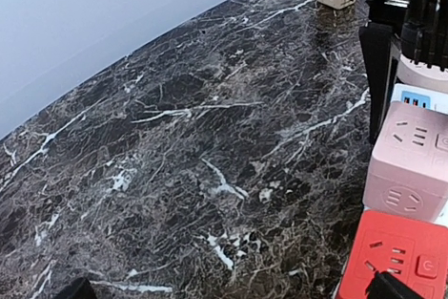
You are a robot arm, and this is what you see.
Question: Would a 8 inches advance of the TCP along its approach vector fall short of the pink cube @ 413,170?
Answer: No.

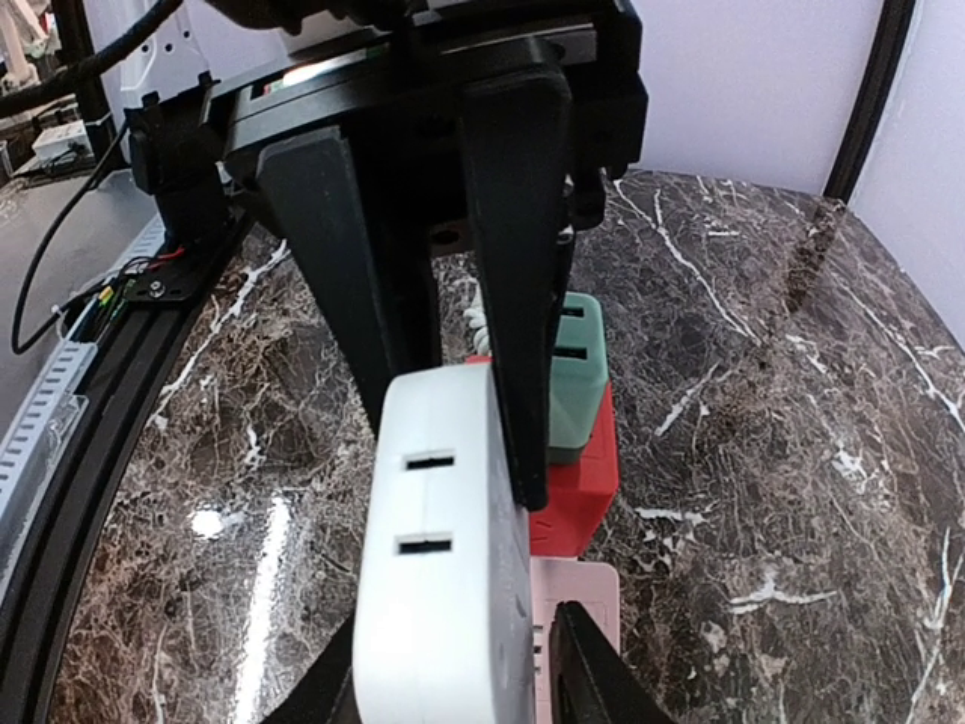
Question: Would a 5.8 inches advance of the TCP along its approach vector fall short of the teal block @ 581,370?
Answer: No.

